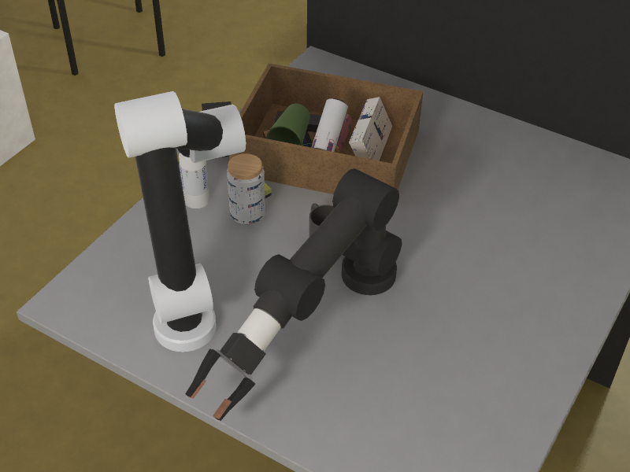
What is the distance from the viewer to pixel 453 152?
7.706 ft

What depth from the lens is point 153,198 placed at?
5.575 ft

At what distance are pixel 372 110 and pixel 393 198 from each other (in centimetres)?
52.0

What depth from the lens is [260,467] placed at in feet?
8.763

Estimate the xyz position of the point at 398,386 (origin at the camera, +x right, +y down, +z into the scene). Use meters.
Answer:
(0.163, 0.293, 1.842)

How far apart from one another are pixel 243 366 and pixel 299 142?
29.70 inches

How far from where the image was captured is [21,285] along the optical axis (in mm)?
3148

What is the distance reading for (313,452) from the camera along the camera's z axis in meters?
1.735

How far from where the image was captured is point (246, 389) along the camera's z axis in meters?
1.698

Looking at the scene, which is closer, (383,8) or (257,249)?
(257,249)

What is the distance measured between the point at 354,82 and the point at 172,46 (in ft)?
6.552

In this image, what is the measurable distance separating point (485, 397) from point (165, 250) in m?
0.673

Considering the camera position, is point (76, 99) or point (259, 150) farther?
point (76, 99)

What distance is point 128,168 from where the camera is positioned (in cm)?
357.4

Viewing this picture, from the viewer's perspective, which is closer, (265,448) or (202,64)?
(265,448)

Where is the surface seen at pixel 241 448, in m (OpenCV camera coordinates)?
(-0.211, 0.608, 2.716)

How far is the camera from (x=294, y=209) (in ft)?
7.202
